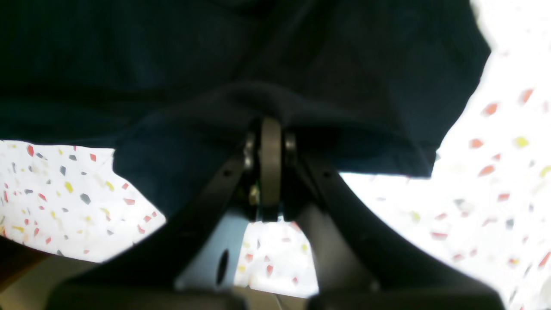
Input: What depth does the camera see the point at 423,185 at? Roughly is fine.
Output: 0.19 m.
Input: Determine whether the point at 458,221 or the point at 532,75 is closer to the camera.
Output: The point at 532,75.
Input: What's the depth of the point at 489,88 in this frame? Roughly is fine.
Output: 0.16 m.
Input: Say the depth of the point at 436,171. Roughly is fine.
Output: 0.18 m.
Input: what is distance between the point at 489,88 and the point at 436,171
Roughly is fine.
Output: 0.07 m.
